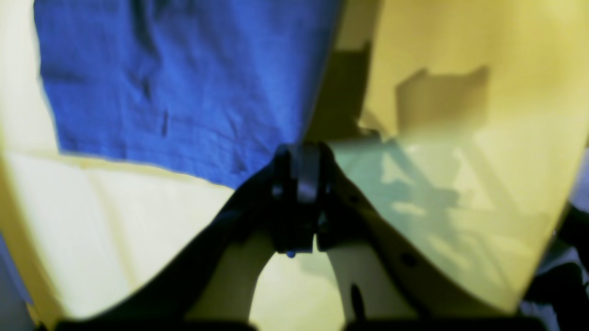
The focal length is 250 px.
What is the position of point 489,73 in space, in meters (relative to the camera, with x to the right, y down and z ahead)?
(0.102, -0.050, 0.132)

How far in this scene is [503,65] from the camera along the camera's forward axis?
5.06 inches

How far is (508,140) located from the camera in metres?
0.142

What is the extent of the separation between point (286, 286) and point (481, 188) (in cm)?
19.8

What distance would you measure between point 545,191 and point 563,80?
0.209 ft

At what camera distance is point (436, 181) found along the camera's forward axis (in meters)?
0.165

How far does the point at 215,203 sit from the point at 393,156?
6.55 inches

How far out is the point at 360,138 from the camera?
170 millimetres

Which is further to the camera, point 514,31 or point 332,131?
point 332,131

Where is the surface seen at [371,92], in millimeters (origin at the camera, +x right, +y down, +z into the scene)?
(44, -47, 156)

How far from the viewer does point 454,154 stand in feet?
0.506

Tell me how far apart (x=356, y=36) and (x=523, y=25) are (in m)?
0.081

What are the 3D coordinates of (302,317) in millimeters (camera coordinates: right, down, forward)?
(3, 164, 273)

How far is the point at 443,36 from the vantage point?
132 millimetres

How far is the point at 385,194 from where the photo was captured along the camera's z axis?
0.180 metres

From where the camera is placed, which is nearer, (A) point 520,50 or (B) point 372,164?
(A) point 520,50

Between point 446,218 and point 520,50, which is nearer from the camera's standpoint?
point 520,50

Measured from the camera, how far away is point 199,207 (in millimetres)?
251

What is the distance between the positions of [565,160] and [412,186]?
80 mm

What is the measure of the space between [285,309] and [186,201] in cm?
16.1

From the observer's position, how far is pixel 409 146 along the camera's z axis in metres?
0.161
